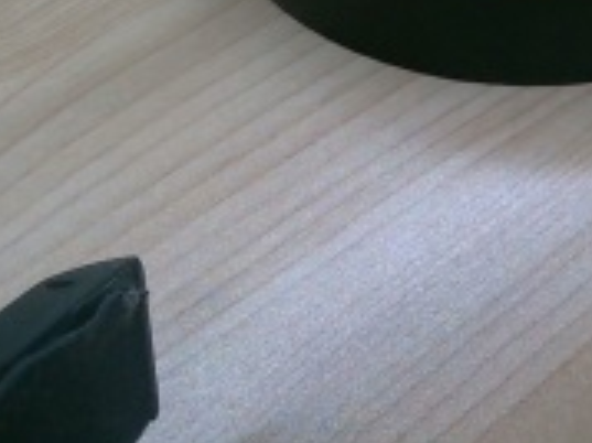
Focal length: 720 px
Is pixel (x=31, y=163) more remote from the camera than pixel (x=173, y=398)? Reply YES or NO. YES
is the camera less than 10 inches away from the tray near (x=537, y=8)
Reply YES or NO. YES
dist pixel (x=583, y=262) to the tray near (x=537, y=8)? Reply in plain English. The distance from pixel (x=583, y=262) to the tray near (x=537, y=8) is 1.9 inches.
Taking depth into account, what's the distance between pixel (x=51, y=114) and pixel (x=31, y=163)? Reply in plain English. The distance of pixel (x=51, y=114) from pixel (x=31, y=163) is about 0.5 inches.
